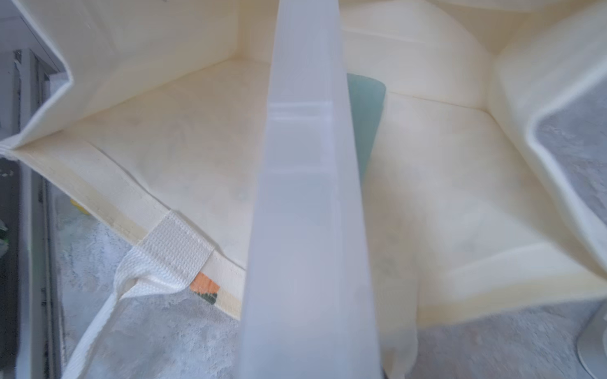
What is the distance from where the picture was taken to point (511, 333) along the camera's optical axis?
0.218m

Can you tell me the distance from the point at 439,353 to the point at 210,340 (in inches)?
6.86

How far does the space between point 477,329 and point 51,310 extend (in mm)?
341

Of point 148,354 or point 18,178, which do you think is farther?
point 18,178

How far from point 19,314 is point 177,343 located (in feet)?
0.431

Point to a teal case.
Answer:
(364, 116)

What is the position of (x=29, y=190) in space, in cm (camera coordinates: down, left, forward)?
(0.0, 27.5, 28.4)

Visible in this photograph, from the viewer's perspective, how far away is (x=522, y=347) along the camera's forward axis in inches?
8.41

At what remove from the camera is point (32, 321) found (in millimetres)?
222

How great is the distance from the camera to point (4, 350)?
0.672 ft

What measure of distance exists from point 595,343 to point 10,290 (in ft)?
1.473

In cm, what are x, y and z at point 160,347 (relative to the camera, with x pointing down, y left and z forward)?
(11.0, 10.7, 21.2)

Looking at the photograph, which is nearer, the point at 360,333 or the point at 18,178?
the point at 360,333

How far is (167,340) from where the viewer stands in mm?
215

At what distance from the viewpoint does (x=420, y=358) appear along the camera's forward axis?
8.22 inches

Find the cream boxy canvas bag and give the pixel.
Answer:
(164, 129)

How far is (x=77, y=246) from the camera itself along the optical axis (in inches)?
10.13

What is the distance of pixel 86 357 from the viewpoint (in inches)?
8.22

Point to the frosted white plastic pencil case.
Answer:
(306,179)

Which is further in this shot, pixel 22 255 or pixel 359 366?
pixel 22 255
